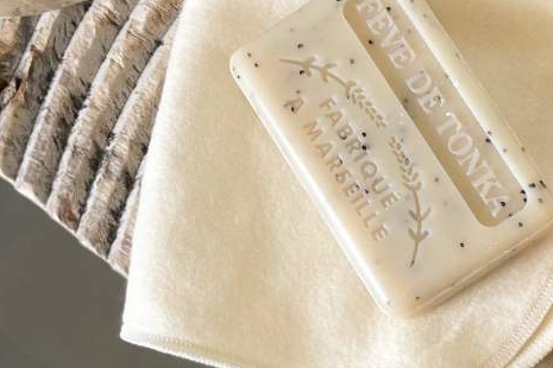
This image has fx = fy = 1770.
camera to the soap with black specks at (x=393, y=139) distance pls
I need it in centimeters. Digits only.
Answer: 52
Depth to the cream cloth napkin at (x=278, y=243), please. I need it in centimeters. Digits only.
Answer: 53
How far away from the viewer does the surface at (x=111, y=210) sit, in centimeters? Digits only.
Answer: 56
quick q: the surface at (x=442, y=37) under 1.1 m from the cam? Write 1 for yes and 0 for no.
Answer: 1
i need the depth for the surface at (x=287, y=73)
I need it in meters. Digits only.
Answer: 0.52
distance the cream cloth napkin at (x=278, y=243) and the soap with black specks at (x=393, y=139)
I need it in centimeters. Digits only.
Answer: 5
